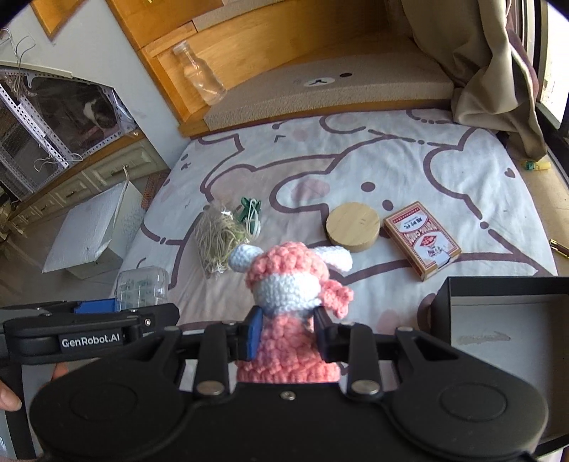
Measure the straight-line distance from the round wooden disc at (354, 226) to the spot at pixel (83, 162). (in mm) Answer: 1018
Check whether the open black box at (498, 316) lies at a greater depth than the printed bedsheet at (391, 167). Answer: Nope
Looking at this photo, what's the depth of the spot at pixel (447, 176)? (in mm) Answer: 332
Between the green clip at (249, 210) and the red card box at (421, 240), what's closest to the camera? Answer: red card box
